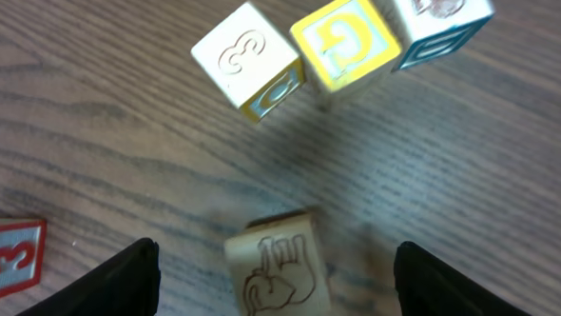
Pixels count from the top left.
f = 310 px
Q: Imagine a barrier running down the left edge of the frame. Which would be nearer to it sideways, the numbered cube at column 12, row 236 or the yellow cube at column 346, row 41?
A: The numbered cube
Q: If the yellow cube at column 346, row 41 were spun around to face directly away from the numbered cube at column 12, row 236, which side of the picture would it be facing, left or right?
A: Right
